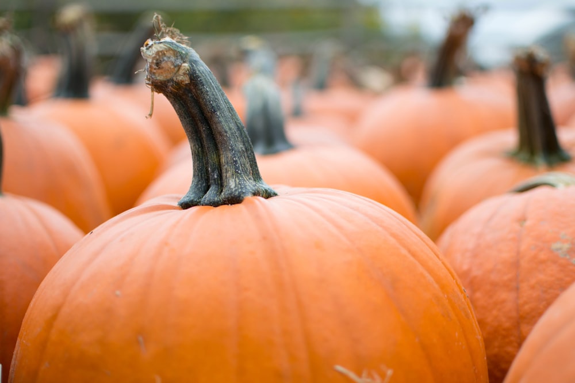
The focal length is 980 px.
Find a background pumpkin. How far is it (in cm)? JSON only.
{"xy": [103, 120], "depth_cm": 113.7}
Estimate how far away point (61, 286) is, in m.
0.631
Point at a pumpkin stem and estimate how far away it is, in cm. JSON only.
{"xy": [204, 125], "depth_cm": 66.5}
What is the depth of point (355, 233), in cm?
63.4
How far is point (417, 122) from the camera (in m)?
1.216
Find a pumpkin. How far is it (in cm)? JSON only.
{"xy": [297, 159], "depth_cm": 89.5}
